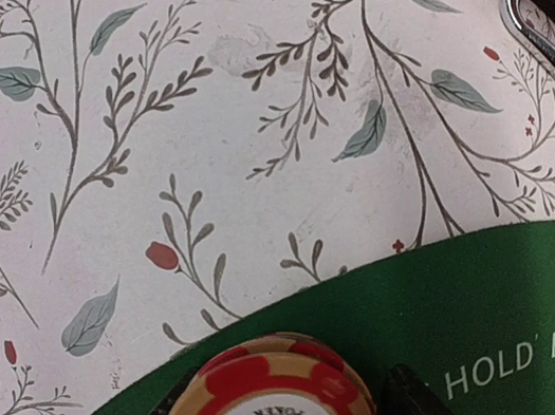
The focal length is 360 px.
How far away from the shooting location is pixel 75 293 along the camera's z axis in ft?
0.332

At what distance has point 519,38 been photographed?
4.85 inches

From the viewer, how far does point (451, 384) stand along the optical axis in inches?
3.86

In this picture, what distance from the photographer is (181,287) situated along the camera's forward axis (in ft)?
0.338

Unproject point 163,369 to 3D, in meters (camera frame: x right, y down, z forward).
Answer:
(-0.035, 0.049, 0.098)

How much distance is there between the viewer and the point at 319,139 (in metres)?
0.113

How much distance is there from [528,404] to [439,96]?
0.121 metres

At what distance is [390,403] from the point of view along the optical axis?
0.087 meters

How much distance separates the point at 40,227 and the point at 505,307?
16.1 cm

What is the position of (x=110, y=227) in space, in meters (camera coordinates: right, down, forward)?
(-0.053, 0.006, 0.105)

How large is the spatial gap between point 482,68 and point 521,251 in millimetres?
74

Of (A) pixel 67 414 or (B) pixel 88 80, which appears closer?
(A) pixel 67 414

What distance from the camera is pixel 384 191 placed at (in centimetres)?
11.1

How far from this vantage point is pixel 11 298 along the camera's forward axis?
9.9cm

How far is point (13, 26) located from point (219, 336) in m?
0.157

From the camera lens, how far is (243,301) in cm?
10.3

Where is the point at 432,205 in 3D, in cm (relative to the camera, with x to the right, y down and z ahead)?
(5.1, -0.1, 11.0)

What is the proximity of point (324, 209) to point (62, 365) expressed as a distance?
0.100m

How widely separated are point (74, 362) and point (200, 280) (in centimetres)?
5.2
